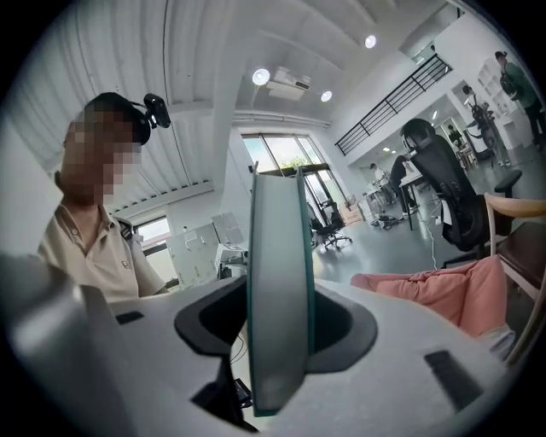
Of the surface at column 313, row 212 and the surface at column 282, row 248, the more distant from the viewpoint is the surface at column 313, row 212.
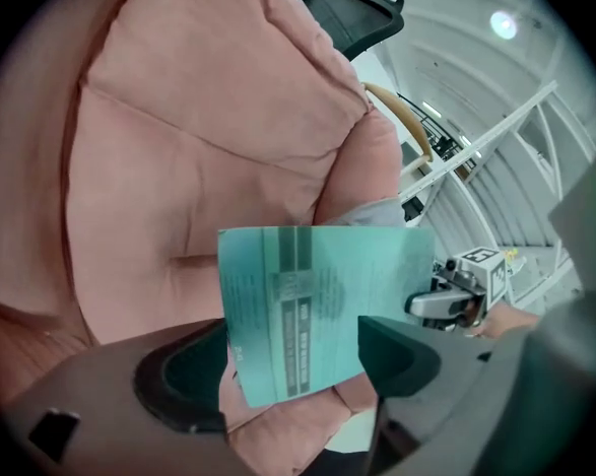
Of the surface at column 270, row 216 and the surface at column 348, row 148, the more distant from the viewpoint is the surface at column 348, row 148.
